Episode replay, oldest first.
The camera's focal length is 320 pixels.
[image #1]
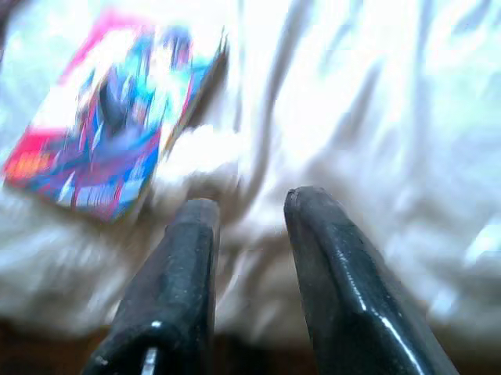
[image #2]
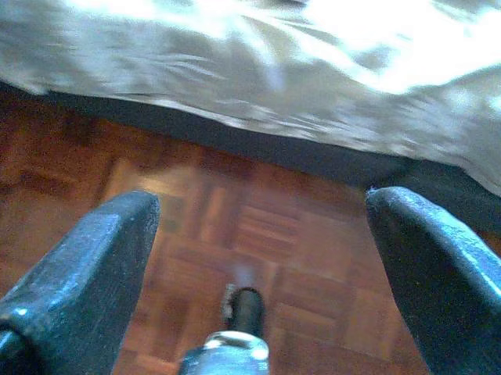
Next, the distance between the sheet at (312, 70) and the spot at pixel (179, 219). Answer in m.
Looks like 0.476 m.

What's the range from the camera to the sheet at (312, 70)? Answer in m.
I'd estimate 0.344 m.

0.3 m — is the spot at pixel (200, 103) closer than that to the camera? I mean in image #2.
No

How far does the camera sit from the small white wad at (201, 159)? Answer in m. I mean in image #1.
Depth: 0.261 m.

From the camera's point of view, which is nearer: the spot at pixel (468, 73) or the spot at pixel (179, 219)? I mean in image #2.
The spot at pixel (468, 73) is nearer.

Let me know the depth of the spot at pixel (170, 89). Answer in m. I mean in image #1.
Estimated at 0.290 m.

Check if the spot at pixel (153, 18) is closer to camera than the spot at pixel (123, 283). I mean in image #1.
No

